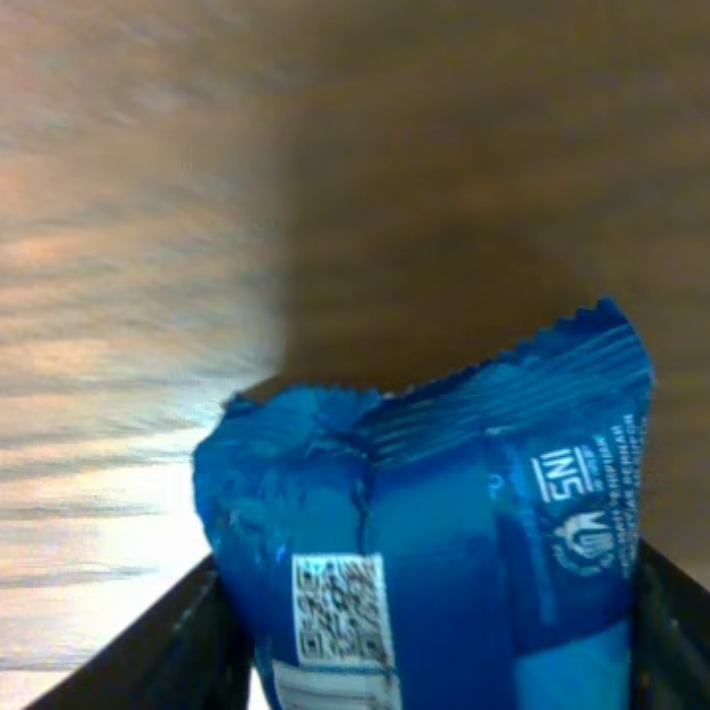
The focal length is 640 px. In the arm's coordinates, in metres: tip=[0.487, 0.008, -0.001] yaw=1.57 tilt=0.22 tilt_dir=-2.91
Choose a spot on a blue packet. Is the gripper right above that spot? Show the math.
Blue packet: at (419, 513)
Where the gripper would land: (405, 587)
Gap right in the picture ≈ 0.003 m
Gap up in the picture ≈ 0.022 m
Picture right, in the arm's axes = (cos(yaw), sin(yaw)) = (cos(1.57), sin(1.57)) = (0.001, 1.000)
Picture up, in the arm's axes = (-sin(yaw), cos(yaw)) = (-1.000, 0.001)
Move = gap right × picture right + gap up × picture up = 0.003 × (0.001, 1.000) + 0.022 × (-1.000, 0.001) = (-0.022, 0.003) m
New position = tip + move = (0.487, 0.008) + (-0.022, 0.003) = (0.465, 0.011) m
Distance to move = √((-0.022)² + 0.003²) = 0.022 m
Lined up (within 0.02 m)? 0.022 ≥ 0.02, so no
